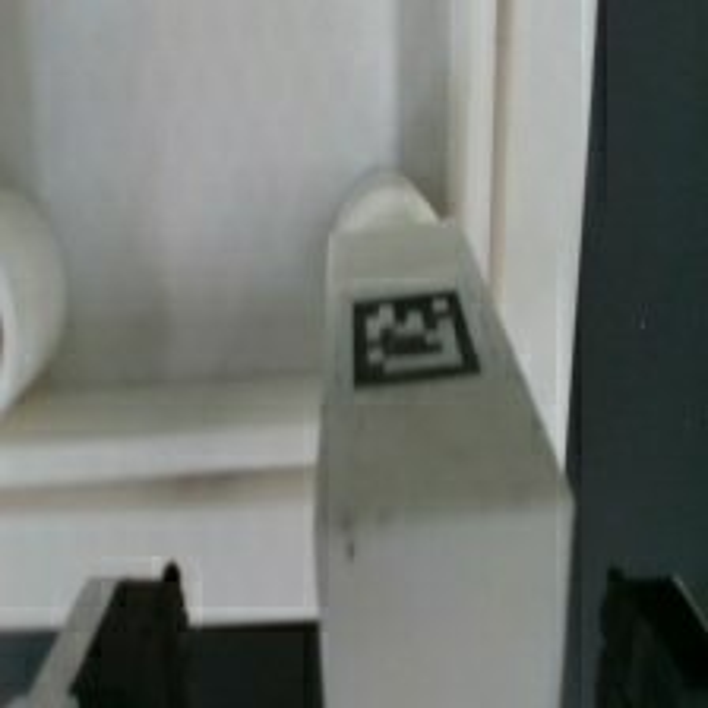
camera range to the spot at pixel (469, 128): 12.9 centimetres
farther from lens, the spot at pixel (207, 178) or the spot at pixel (583, 655): The spot at pixel (583, 655)
Euclidean the spot at pixel (497, 564)–the spot at pixel (207, 178): 11.7 centimetres
the spot at pixel (238, 573) z distance from camera: 14.2 centimetres
direct distance the spot at pixel (469, 128)–the spot at pixel (532, 292): 3.0 centimetres
distant one of the spot at pixel (532, 292), the spot at pixel (497, 564): The spot at pixel (532, 292)
the spot at pixel (305, 450) depth from viewpoint: 13.9 centimetres
